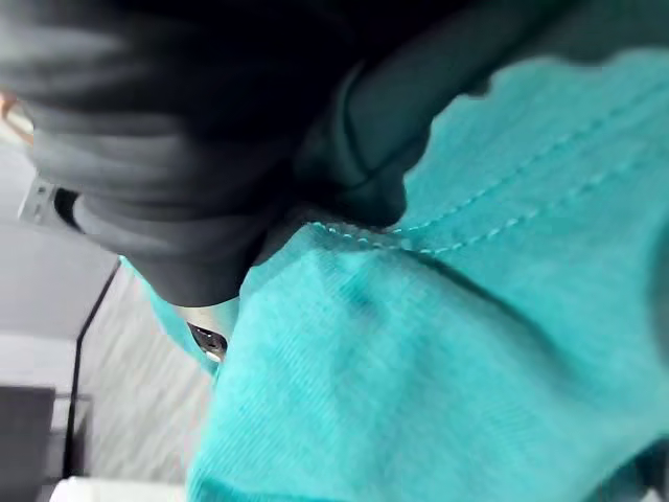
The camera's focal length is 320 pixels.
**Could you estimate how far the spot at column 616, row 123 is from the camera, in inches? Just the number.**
1.9

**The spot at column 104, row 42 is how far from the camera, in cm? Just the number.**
7.0

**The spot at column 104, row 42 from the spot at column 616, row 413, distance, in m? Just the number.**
0.115

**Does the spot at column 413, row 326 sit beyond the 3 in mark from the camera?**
nope

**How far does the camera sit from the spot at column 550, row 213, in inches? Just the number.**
1.9

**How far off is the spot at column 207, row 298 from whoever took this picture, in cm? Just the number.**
8.1

